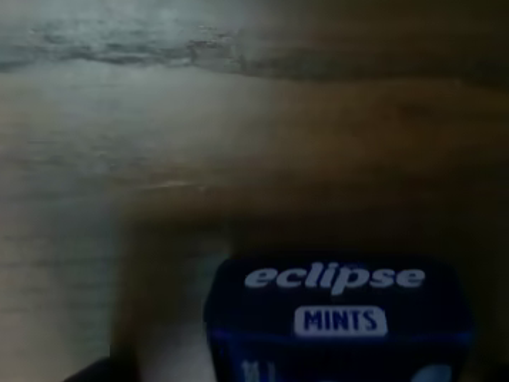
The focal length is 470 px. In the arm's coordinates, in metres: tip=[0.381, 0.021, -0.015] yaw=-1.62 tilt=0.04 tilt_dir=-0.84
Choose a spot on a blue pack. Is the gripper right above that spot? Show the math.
Blue pack: pixel (341, 328)
Spot straight below the gripper: (313, 361)
Error right in the image ≈ 0.003 m
Error up in the image ≈ 0.028 m
Image right, in the arm's axes = (cos(yaw), sin(yaw)) = (cos(-1.62), sin(-1.62)) = (-0.049, -0.999)
Image up, in the arm's axes = (-sin(yaw), cos(yaw)) = (0.999, -0.049)
Move = error right × image right + error up × image up = 0.003 × (-0.049, -0.999) + 0.028 × (0.999, -0.049) = (0.028, -0.004) m
New position = tip + move = (0.381, 0.021) + (0.028, -0.004) = (0.409, 0.017) m
Distance to move = √(0.028² + (-0.004)²) = 0.028 m
Lined up (within 0.02 m)? 0.028 ≥ 0.02, so no
